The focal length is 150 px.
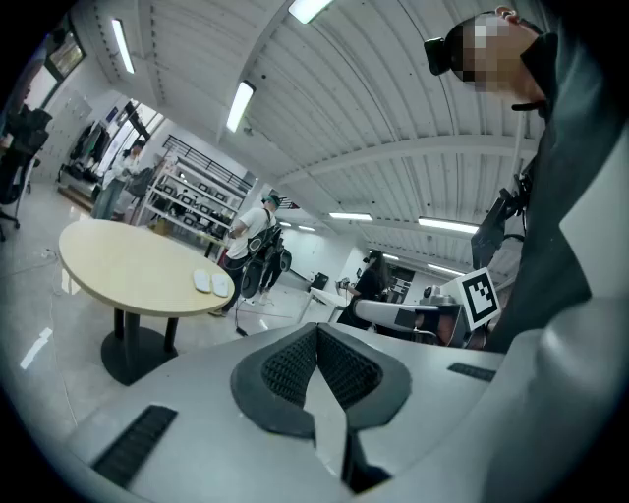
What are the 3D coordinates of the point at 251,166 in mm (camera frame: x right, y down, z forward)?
(-1724, -2213, 3476)

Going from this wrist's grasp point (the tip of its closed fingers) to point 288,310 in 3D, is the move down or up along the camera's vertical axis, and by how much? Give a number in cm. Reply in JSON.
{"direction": "down", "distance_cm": 121.2}

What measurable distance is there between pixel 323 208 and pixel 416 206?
2.919m

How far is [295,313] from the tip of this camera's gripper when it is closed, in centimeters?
306.3

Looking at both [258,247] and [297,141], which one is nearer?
[258,247]

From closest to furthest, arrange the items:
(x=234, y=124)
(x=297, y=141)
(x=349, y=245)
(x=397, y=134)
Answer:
(x=397, y=134) < (x=234, y=124) < (x=297, y=141) < (x=349, y=245)

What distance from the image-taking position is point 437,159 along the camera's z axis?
4.516 ft

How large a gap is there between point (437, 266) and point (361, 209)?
308.9 centimetres

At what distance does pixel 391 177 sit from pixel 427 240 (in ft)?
7.383

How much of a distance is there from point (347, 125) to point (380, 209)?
2129 mm

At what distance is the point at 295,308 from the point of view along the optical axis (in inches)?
124.66

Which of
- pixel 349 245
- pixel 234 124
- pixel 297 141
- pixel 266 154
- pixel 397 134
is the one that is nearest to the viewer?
pixel 397 134

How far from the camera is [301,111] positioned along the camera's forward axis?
1627 millimetres

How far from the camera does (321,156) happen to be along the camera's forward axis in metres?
2.461

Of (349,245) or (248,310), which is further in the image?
(349,245)

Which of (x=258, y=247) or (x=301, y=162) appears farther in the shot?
(x=301, y=162)

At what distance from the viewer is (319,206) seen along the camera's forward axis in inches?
190.34

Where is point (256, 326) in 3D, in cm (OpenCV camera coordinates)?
(-78.6, 102.7, 174.6)

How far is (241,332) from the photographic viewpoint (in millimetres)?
1429

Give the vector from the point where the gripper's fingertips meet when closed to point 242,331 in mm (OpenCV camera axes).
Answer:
(-833, 877, 1330)

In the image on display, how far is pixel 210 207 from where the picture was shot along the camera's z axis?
292.7 centimetres

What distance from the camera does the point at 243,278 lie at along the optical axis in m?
1.524

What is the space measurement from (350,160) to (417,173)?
1020 mm

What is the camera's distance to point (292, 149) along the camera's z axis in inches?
101.32

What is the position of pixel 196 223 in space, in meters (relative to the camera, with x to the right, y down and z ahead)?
(-2.741, -0.588, 2.831)

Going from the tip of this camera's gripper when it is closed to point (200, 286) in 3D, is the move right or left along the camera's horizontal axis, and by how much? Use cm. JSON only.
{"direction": "left", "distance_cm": 55.8}

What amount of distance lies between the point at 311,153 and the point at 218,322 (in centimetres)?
303.6
